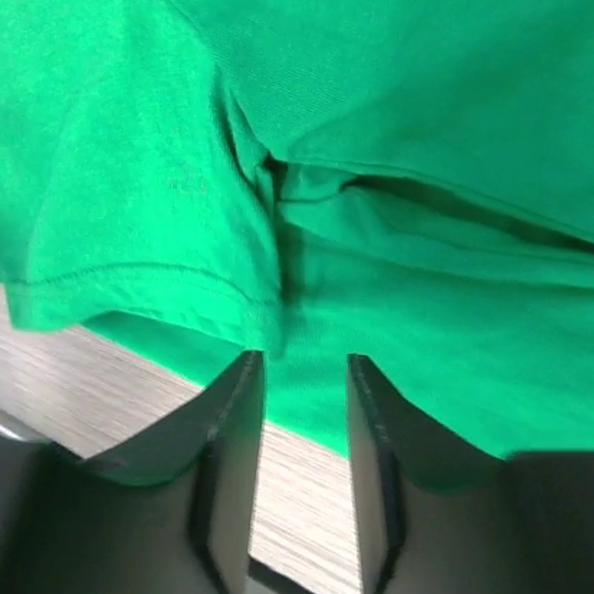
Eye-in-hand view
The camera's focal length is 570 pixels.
the green cloth at (478, 173) side relative to gripper (left/right) ... right
